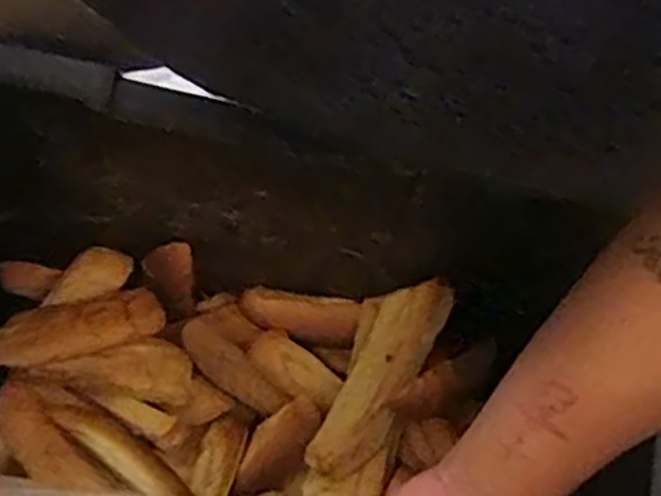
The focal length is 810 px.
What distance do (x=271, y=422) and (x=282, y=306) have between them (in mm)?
90

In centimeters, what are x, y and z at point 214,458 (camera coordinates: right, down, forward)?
(-8.3, 15.0, 57.4)

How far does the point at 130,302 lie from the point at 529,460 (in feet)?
1.060

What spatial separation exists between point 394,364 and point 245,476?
5.42 inches

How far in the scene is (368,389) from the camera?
0.533 metres

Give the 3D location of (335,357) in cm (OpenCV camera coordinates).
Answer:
(0.3, 7.9, 58.4)

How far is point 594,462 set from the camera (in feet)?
1.221

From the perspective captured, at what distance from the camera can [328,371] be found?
0.574 metres

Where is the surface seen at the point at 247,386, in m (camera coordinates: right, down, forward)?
(-0.061, 0.101, 0.587)

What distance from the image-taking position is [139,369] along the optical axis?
1.891 ft

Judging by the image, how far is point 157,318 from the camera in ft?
1.885

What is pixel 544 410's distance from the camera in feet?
1.211

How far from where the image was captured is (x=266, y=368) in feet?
1.935

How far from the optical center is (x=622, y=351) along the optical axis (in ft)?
1.137

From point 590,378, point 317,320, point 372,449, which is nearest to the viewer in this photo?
point 590,378

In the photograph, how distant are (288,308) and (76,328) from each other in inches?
6.19

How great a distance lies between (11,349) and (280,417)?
0.202 meters

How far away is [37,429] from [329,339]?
217 millimetres

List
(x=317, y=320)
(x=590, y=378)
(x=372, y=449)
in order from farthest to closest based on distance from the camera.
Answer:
(x=317, y=320) > (x=372, y=449) > (x=590, y=378)

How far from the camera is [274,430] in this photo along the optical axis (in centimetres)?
56.7

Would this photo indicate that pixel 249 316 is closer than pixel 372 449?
No

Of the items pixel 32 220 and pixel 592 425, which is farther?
pixel 32 220

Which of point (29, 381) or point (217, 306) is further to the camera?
point (217, 306)
